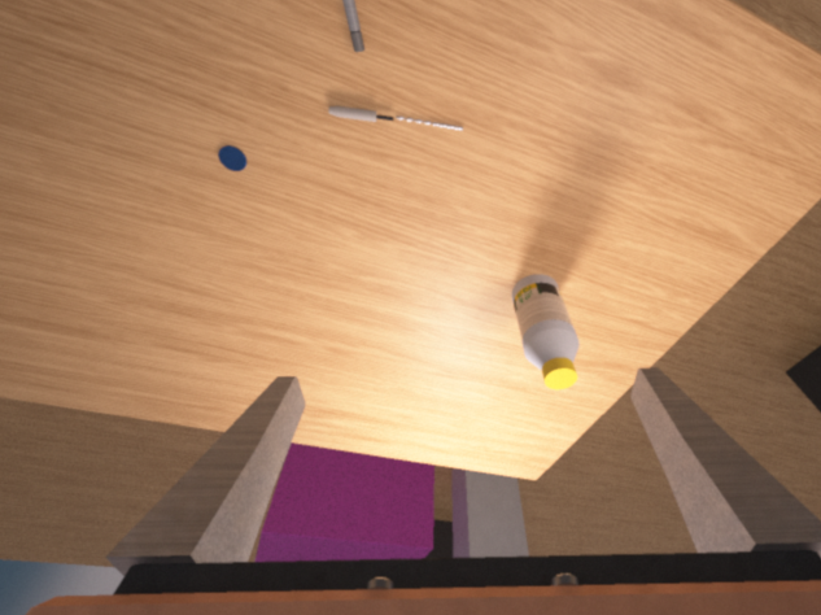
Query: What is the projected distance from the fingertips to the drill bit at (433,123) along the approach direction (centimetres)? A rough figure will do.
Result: 25 centimetres in the pointing direction.
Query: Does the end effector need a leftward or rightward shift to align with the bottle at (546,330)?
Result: The answer is right.
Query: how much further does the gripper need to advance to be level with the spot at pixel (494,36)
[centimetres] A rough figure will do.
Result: About 25 centimetres along the axis.
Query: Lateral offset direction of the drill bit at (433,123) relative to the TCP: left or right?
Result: I'm going with left.
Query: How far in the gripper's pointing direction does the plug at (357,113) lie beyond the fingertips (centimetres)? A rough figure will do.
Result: Still 25 centimetres.
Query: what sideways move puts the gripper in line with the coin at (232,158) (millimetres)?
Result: About 202 millimetres to the left.
